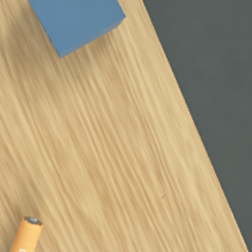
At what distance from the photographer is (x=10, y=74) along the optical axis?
0.221 meters

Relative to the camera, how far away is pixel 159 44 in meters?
0.229

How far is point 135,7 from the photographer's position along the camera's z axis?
226mm

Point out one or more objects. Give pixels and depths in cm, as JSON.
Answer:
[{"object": "block", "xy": [74, 2], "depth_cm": 19.1}]

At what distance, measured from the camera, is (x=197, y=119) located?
23.4cm

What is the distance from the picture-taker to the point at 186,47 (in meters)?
0.231

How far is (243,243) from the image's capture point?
0.242m

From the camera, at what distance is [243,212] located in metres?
0.241
